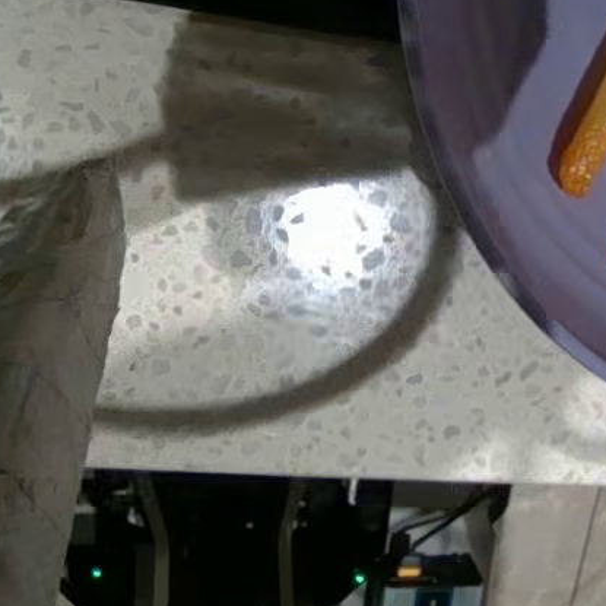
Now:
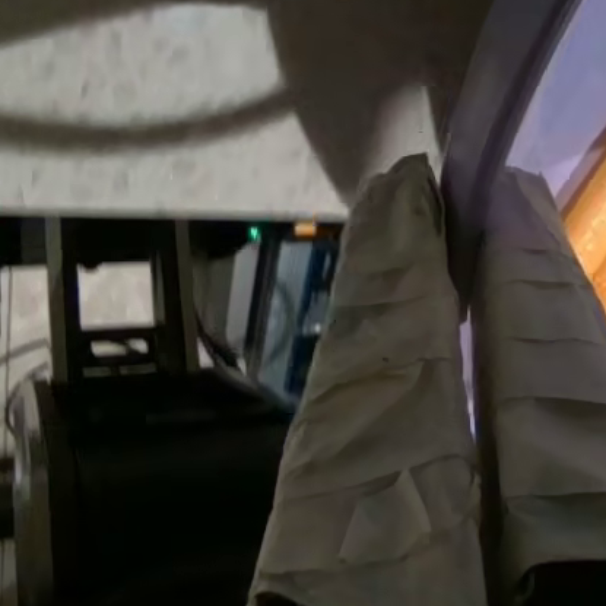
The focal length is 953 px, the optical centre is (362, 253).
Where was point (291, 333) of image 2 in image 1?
out of view
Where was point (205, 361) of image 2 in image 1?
out of view
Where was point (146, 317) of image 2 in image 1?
out of view
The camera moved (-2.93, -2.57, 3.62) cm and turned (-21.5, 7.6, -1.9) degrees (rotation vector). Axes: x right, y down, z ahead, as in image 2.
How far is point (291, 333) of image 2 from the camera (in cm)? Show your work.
In image 1: out of view, so can't triangulate
Estimated depth ≈ 93.4 cm
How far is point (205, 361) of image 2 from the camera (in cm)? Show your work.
In image 1: out of view, so can't triangulate
Estimated depth ≈ 83.0 cm
